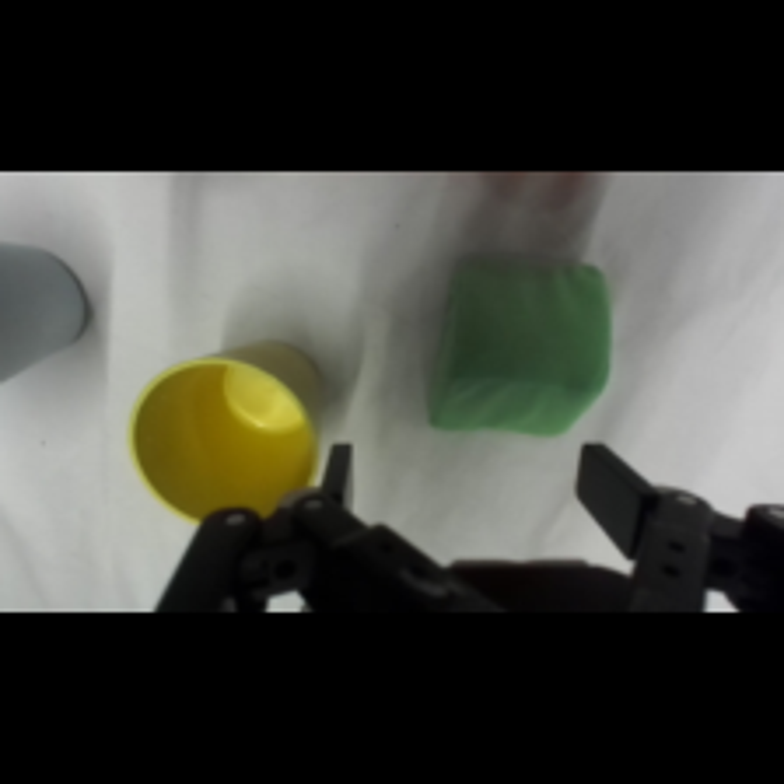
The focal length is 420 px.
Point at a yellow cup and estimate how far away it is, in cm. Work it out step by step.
Location: (218, 435)
Endpoints: (131, 446), (312, 427)
Apparent size = sqrt((312 - 131)**2 + (446 - 427)**2) = 182 px
Actual size ~ 9.6 cm
Distance from the camera = focal length * actual size / apparent size = 420 * 9.6 / 182 = 22.2 cm
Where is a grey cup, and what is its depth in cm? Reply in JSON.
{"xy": [36, 306], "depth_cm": 20.1}
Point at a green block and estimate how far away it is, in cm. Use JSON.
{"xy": [519, 344], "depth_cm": 20.1}
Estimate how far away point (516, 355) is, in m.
0.201
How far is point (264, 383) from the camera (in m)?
0.249
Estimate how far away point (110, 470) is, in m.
0.272
